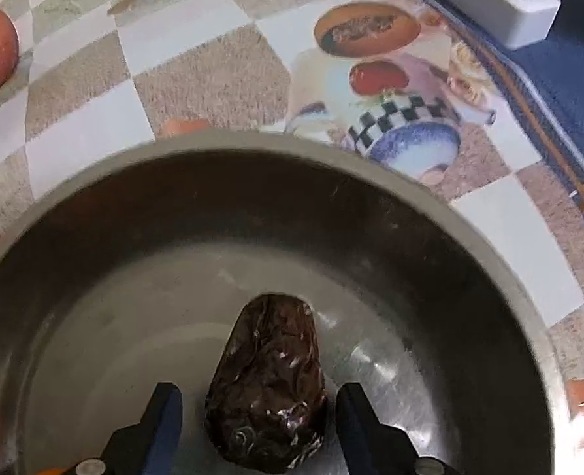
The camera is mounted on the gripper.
* **the spot at pixel (520, 371) observed depth:** 10.0 centimeters
* **how much farther the spot at pixel (468, 12) is than the spot at pixel (547, 299):** 5.8 centimeters
* **distance camera to the dark wrinkled fruit located at (268, 384):** 10.3 centimeters
